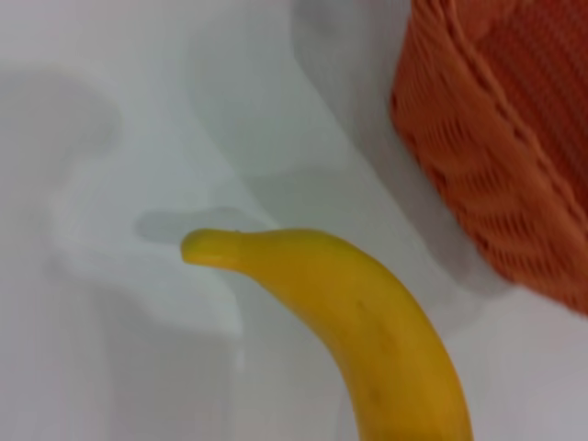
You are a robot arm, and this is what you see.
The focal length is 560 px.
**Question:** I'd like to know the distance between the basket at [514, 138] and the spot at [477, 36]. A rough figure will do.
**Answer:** My estimate is 138 millimeters.

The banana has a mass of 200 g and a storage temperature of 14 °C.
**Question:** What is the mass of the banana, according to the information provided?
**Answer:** 200 g

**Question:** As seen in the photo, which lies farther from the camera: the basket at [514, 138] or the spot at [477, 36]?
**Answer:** I'd go with the spot at [477, 36].

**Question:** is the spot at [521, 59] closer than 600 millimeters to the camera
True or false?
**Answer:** True.

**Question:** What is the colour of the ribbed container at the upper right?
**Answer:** The ribbed container is orange-red.

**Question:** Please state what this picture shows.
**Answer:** The picture shows a yellow banana on a pale surface near an orange-red, basket-like container.

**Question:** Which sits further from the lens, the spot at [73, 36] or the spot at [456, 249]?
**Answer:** The spot at [456, 249] is the farther one.

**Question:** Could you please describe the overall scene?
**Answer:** A curved yellow banana extends from the lower edge of the view across a smooth, pale surface. An orange-red container with a ribbed texture is partly visible at the upper right. Soft grey shadows fall across the surface, and the image is slightly blurred.

